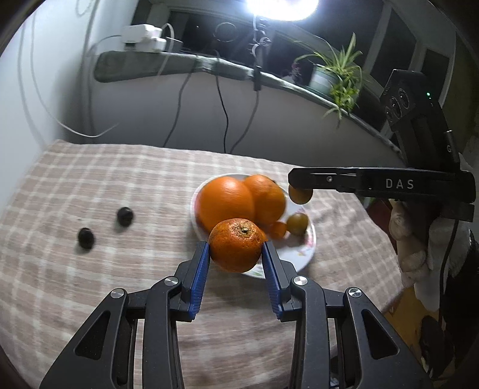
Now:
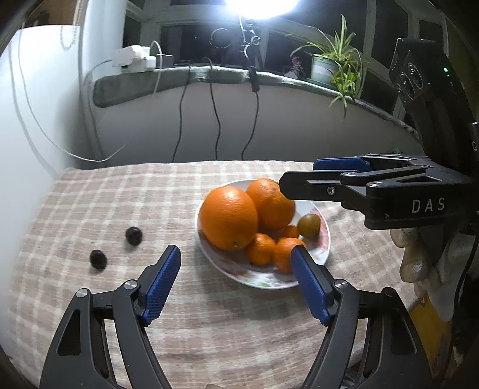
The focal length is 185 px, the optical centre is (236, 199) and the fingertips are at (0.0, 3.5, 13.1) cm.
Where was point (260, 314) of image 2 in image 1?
[250, 302]
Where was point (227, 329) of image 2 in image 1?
[218, 316]
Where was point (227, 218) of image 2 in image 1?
[228, 208]
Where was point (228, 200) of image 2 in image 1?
[230, 190]
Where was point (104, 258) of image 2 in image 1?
[93, 238]
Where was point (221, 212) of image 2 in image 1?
[224, 200]
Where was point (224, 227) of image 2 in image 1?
[225, 216]
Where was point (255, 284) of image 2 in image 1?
[248, 273]
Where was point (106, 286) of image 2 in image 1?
[95, 267]
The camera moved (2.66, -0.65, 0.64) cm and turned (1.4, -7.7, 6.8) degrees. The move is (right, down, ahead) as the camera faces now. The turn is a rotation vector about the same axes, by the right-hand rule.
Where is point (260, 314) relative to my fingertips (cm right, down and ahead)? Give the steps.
Same point in image 1: (250, 302)
Lens distortion: noticeable, but triangulation still works here
Without the rotation = (250, 302) rotated by (-1.4, 7.7, -6.8) degrees = (289, 307)
Shift in x = 289 - 260 = 29 px
Pixels from centre = 289 - 236 = 53 px
Depth = (focal length * move right - pixels from centre * move ahead) / shift = (185 * 2.66 - 53 * 0.64) / 29 = (492.1 - 33.92) / 29 = 458.18 / 29 = 15.8 cm
Right of the camera ≈ 2.5 cm
Down from the camera ≈ 11.5 cm
From the fingertips = (right, down, depth) - fingertips = (2.5, 11.5, 15.8) - (0.0, 3.5, 13.1) = (2.5, 8.0, 2.7) cm
Between the fingers? no
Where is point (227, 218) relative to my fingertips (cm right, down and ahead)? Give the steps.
Same point in image 1: (228, 208)
Lens distortion: small
Without the rotation = (228, 208) rotated by (-1.4, 7.7, -6.8) degrees = (254, 212)
Shift in x = 254 - 227 = 27 px
Pixels from centre = 254 - 236 = 18 px
Depth = (focal length * move right - pixels from centre * move ahead) / shift = (185 * 2.66 - 18 * 0.64) / 27 = (492.1 - 11.52) / 27 = 480.58 / 27 = 17.8 cm
Right of the camera = (x - centre x) * depth / focal length = (227 - 236) * 17.8 / 185 = -0.9 cm
Down from the camera = (y - centre y) * depth / focal length = (218 - 199) * 17.8 / 185 = 1.8 cm
From the fingertips = (right, down, depth) - fingertips = (-0.9, 1.8, 17.8) - (0.0, 3.5, 13.1) = (-0.9, -1.7, 4.7) cm
Between the fingers? no
